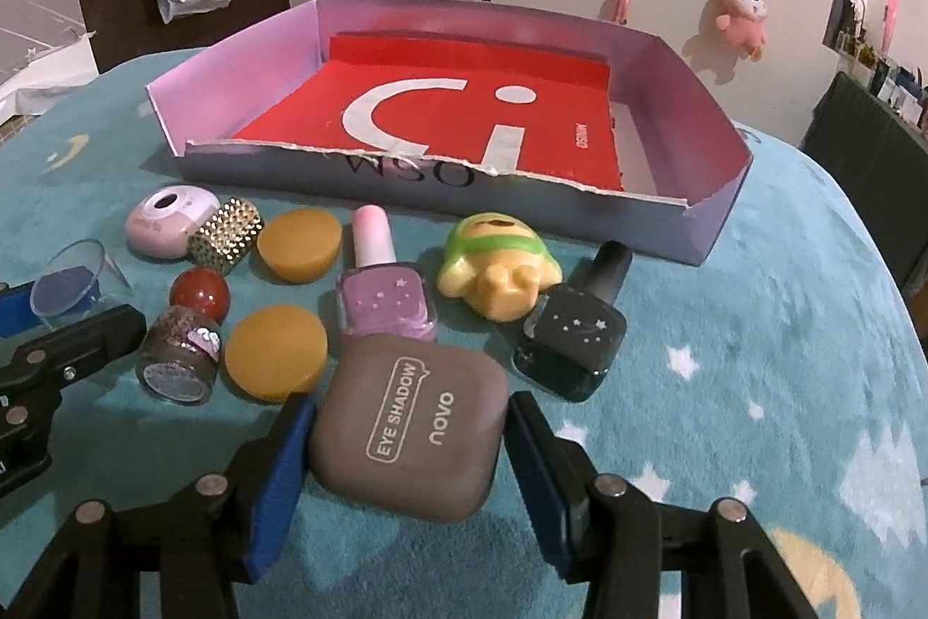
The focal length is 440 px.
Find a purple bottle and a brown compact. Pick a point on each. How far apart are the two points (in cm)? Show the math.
Purple bottle: at (381, 296), depth ~ 15.7 cm
Brown compact: at (405, 437), depth ~ 10.1 cm
Difference in the image plane ~ 3.5 cm
Depth difference = 15.7 - 10.1 = 5.6 cm
Distance = sqrt(difference in the image plane**2 + depth difference**2) = sqrt(3.5**2 + 5.6**2) = 6.6 cm
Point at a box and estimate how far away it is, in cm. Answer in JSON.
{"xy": [682, 158], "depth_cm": 22.7}
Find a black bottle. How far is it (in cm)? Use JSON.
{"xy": [571, 338], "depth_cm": 14.2}
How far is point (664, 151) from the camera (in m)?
0.258
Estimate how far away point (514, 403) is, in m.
0.108
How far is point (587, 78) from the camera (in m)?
0.313
